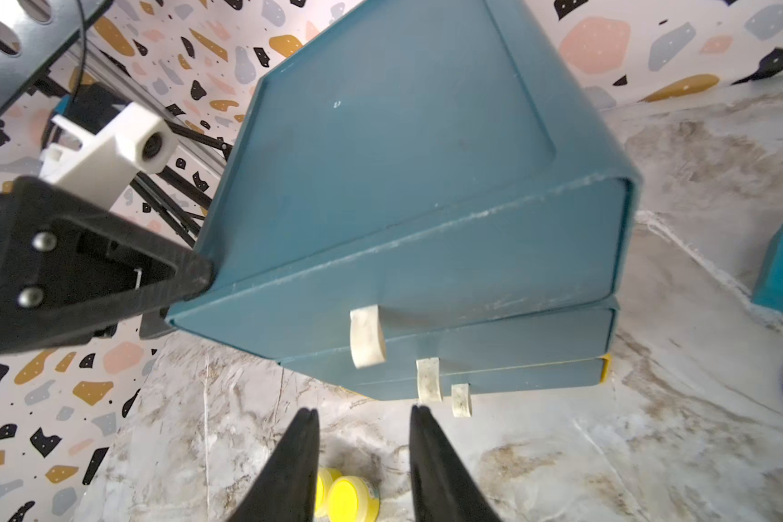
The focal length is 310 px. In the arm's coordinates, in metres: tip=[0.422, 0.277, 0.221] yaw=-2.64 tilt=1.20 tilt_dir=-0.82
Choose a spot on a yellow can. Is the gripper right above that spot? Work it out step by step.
Yellow can: pixel (354, 498)
Going straight down, the gripper lands at: (509, 473)
Error right in the picture ≈ -0.116 m
Error up in the picture ≈ -0.015 m
Picture right, in the arm's axes = (cos(yaw), sin(yaw)) = (cos(-2.64), sin(-2.64)) = (-0.877, -0.481)
Picture up, in the arm's axes = (-sin(yaw), cos(yaw)) = (0.481, -0.877)
Move = error right × picture right + error up × picture up = -0.116 × (-0.877, -0.481) + (-0.015) × (0.481, -0.877) = (0.095, 0.069) m
Goal = tip + move = (0.422, 0.277) + (0.095, 0.069) = (0.517, 0.346) m
Length of the move = √(0.095² + 0.069²) = 0.117 m
Lined up (within 0.02 m)? 0.117 ≥ 0.02, so no
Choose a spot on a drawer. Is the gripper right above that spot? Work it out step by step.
Drawer: pixel (556, 335)
Going straight down, the gripper lands at: (509, 473)
Error right in the picture ≈ 0.059 m
Error up in the picture ≈ 0.042 m
Picture right, in the arm's axes = (cos(yaw), sin(yaw)) = (cos(-2.64), sin(-2.64)) = (-0.877, -0.481)
Picture up, in the arm's axes = (-sin(yaw), cos(yaw)) = (0.481, -0.877)
Move = error right × picture right + error up × picture up = 0.059 × (-0.877, -0.481) + 0.042 × (0.481, -0.877) = (-0.032, -0.065) m
Goal = tip + move = (0.422, 0.277) + (-0.032, -0.065) = (0.390, 0.212) m
Length of the move = √((-0.032)² + (-0.065)²) = 0.072 m
Lined up (within 0.02 m)? 0.072 ≥ 0.02, so no
